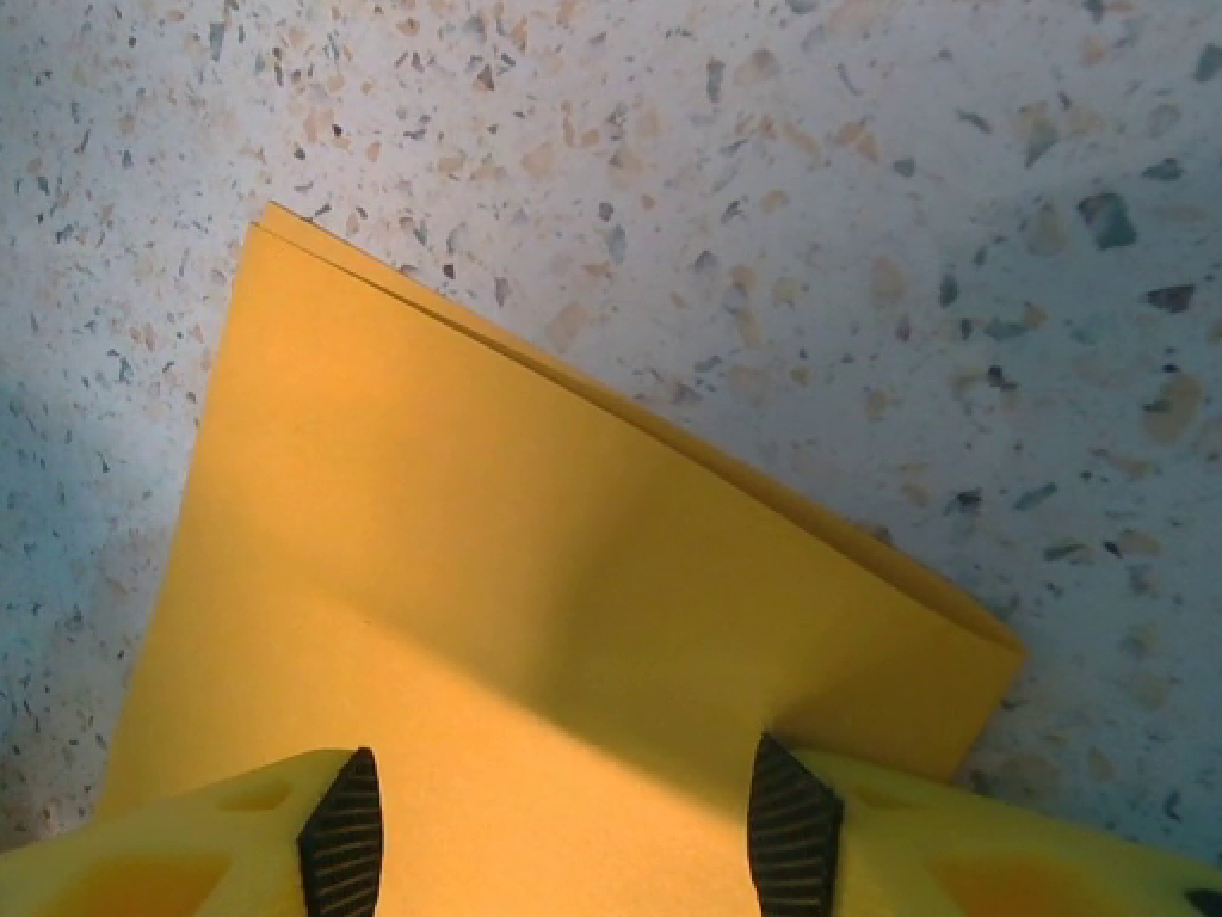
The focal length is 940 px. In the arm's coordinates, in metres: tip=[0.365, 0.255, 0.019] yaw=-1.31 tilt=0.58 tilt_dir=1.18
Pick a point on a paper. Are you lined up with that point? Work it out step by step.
Paper: pixel (504, 583)
Spot straight below the gripper: (609, 757)
Error right in the picture ~ -0.013 m
Error up in the picture ~ 0.018 m
Picture right, in the arm's axes = (cos(yaw), sin(yaw)) = (cos(-1.31), sin(-1.31)) = (0.258, -0.966)
Picture up, in the arm's axes = (-sin(yaw), cos(yaw)) = (0.966, 0.258)
Move = error right * picture right + error up * picture up = -0.013 * (0.258, -0.966) + 0.018 * (0.966, 0.258) = (0.014, 0.017) m
Target = tip + move = (0.365, 0.255) + (0.014, 0.017) = (0.379, 0.272) m
Length of the move = sqrt(0.014**2 + 0.017**2) = 0.022 m
Lined up (within 0.02 m)? 0.022 >= 0.02, so no
